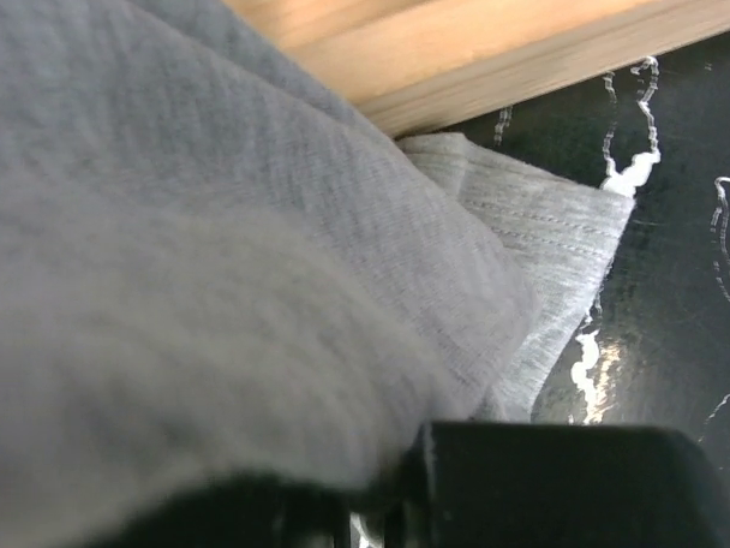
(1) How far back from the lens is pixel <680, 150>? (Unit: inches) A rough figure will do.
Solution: 6 inches
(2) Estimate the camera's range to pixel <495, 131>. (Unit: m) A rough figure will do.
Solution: 0.15 metres
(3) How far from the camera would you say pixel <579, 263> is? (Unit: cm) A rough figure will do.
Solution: 15 centimetres
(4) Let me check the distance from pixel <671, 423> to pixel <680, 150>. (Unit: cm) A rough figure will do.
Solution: 9 centimetres
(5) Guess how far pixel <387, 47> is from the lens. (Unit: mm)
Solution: 103 millimetres
